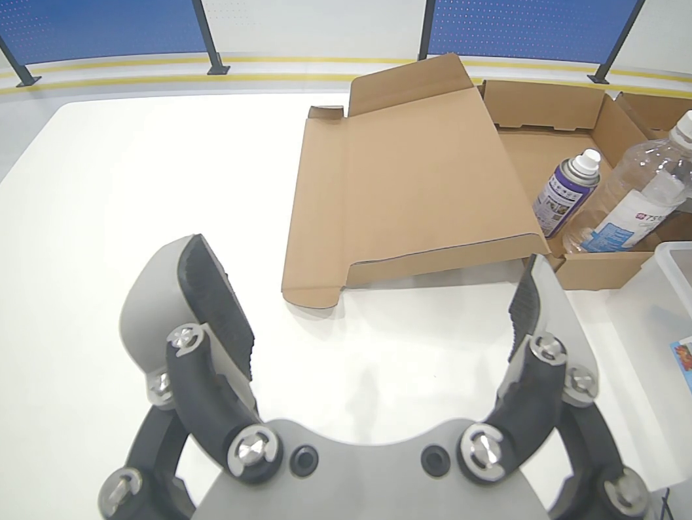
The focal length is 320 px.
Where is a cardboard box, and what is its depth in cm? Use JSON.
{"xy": [409, 185], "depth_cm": 38.2}
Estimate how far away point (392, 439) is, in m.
0.257
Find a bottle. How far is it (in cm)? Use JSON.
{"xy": [656, 174], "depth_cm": 27.0}
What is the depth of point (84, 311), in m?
0.308
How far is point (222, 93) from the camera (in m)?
2.057
